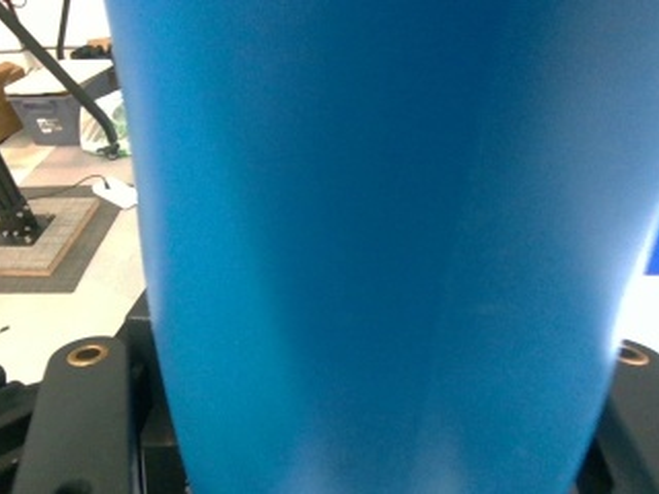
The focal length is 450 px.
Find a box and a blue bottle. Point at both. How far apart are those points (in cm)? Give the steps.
Box: at (44, 103), depth ≈ 182.8 cm
Blue bottle: at (408, 155), depth ≈ 4.0 cm
Offset in the image plane ≈ 116.4 cm
Depth offset = 182.8 - 4.0 = 178.8 cm
Distance = √(offset in the image plane² + depth offset²) = √(116.4² + 178.8²) = 213.4 cm
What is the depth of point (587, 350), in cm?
5.4
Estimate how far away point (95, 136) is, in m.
1.87
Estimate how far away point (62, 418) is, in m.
0.06
